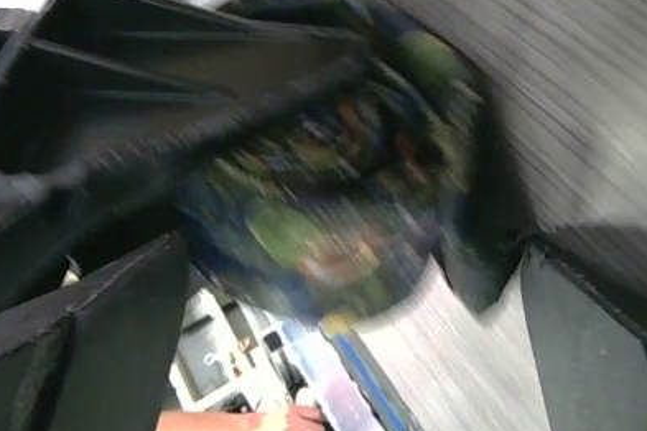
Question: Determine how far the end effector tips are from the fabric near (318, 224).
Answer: About 1 cm straight-line.

